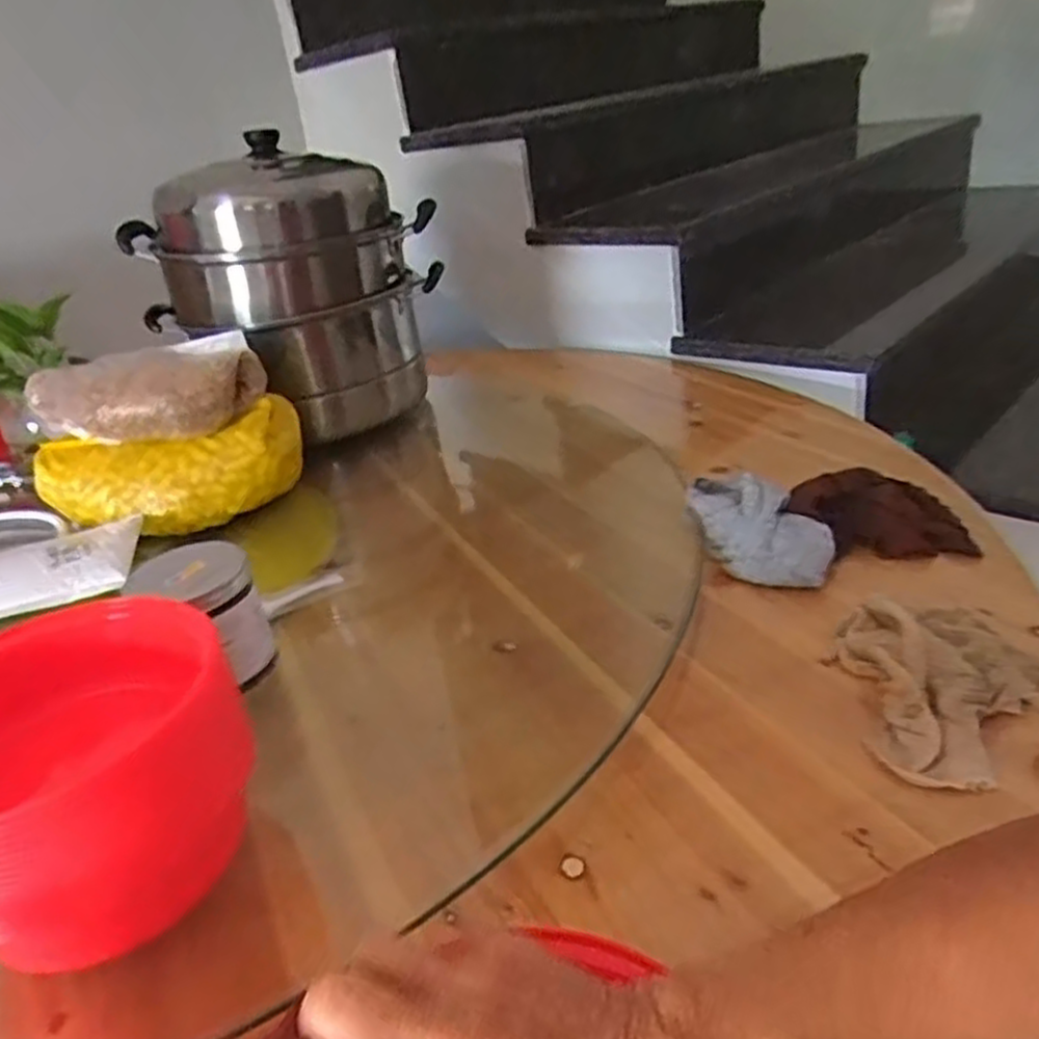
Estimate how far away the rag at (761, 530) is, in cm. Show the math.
Edge pixels: (688, 496), (834, 561)
Real size ≈ 13.6 cm
Apparent size = √((834 − 688)² + (561 − 496)²) = 160 px
Focal length ≈ 810 px
Distance from the camera = focal length × real size ÷ apparent size = 810 × 13.6 ÷ 160 = 68.8 cm
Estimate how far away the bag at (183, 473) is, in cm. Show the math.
Edge pixels: (37, 495), (302, 437)
Real size ≈ 27.9 cm
Apparent size = √((302 − 37)² + (495 − 437)²) = 271 px
Distance from the camera = focal length × real size ÷ apparent size = 810 × 27.9 ÷ 271 = 83.4 cm
